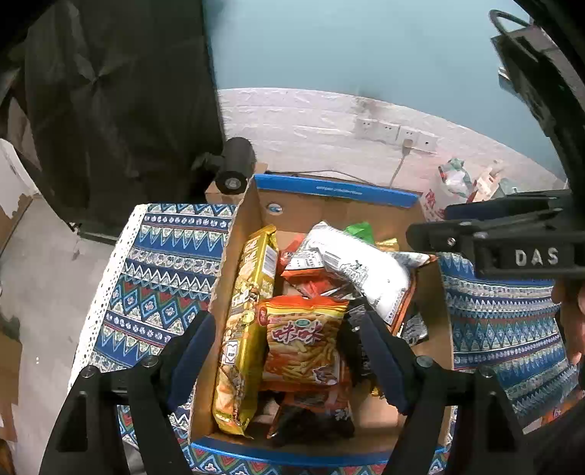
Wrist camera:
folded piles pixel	Not in frame
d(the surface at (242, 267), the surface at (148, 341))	189 mm
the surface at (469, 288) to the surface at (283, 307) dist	340 mm
